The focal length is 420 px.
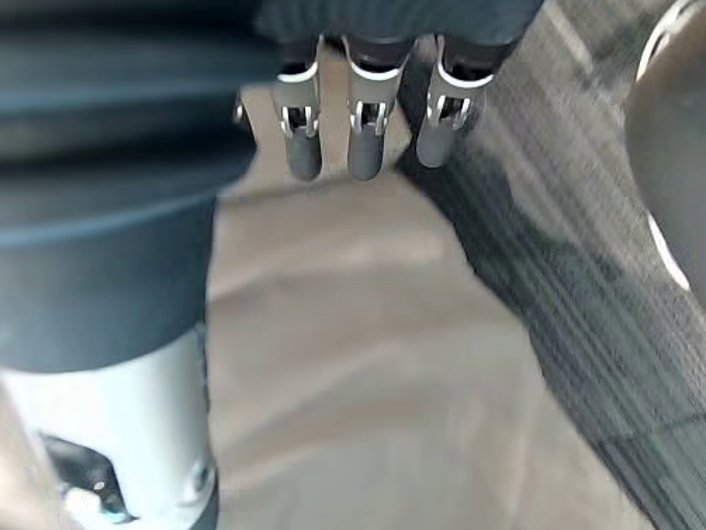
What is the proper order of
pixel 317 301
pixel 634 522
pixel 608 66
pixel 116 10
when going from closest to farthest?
pixel 116 10 < pixel 317 301 < pixel 634 522 < pixel 608 66

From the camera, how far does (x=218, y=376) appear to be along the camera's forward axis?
23.5 centimetres

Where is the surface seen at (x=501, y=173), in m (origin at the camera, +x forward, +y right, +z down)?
(0.581, 0.199, -0.122)

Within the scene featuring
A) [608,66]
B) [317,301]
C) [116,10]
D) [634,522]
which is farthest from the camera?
[608,66]

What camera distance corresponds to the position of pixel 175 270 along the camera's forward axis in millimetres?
61

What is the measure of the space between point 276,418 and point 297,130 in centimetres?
16.0

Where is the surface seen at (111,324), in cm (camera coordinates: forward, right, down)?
(5.7, -3.3, 0.8)

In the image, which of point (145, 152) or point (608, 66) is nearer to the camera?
point (145, 152)

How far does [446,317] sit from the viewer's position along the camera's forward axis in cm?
35.2

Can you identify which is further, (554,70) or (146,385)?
(554,70)

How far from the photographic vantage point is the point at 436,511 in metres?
0.26

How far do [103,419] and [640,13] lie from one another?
622mm

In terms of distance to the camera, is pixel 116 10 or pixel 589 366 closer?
pixel 116 10

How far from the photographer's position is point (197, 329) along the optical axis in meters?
0.07

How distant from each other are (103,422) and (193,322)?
0.76 inches

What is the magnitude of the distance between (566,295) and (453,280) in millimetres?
278

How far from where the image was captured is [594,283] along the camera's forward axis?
56.3cm

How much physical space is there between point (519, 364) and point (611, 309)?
25.7 centimetres

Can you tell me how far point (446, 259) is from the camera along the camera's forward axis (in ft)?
1.30

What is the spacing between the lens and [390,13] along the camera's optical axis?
6.8 cm

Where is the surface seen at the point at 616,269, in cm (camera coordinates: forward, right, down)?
(54.8, 33.3, 0.6)

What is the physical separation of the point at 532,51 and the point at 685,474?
591mm

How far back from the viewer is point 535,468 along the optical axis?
34.0cm
